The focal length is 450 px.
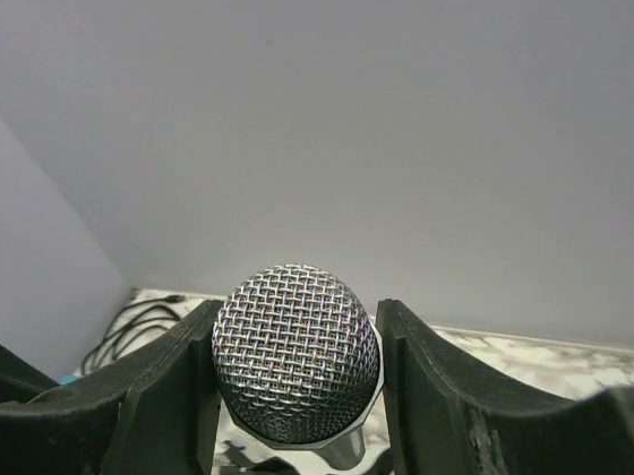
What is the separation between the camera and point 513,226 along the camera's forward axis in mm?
588

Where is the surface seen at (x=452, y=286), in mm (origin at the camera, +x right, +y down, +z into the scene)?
(215, 78, 701)

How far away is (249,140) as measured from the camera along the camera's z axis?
25.53 inches

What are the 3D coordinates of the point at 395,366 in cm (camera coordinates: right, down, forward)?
(2.1, 3.4, 11.5)

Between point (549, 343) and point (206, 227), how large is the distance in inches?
24.18

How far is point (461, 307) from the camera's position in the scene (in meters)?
0.72

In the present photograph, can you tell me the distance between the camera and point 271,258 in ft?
2.68

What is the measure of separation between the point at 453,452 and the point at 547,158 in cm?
52.3

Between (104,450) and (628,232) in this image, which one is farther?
(628,232)

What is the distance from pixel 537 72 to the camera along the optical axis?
45.4cm

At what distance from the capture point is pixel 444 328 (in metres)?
0.76

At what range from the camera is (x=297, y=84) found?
56.1 centimetres

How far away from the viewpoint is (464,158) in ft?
1.80

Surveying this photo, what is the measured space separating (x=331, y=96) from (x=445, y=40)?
0.15m

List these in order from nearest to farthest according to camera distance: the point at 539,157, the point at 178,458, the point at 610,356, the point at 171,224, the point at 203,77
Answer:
1. the point at 178,458
2. the point at 539,157
3. the point at 203,77
4. the point at 610,356
5. the point at 171,224

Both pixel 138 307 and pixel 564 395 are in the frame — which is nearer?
pixel 564 395

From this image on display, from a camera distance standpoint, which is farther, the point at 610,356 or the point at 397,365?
the point at 610,356

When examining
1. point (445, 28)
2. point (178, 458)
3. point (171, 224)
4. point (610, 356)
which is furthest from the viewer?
point (171, 224)

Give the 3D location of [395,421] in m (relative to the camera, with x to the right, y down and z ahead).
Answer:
(0.022, 0.051, 0.122)

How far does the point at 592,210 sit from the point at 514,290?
17.3cm

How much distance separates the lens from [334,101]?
55.8cm

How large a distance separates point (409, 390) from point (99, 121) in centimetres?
76.7

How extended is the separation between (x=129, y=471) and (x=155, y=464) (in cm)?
1.1
